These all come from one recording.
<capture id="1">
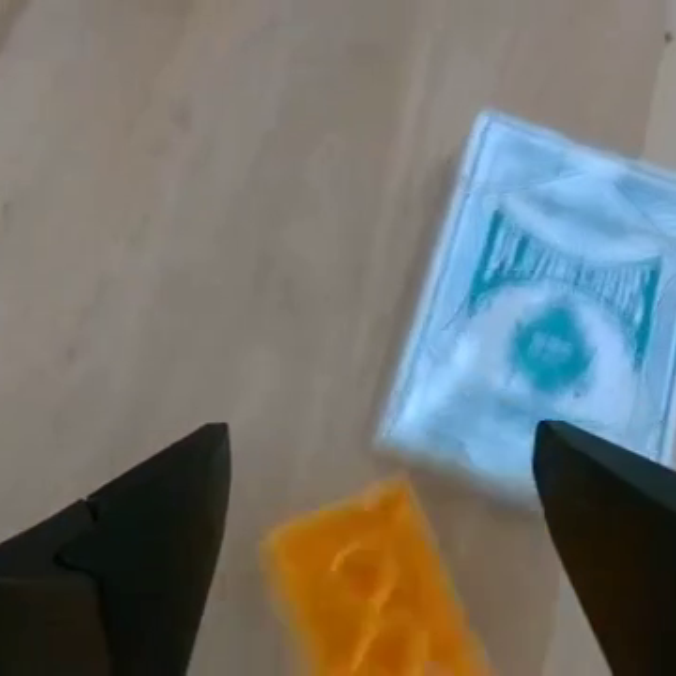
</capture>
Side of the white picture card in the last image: right.
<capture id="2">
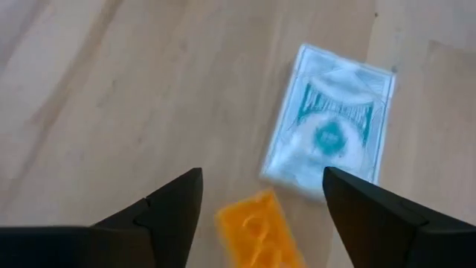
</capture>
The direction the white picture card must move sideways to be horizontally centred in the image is left.
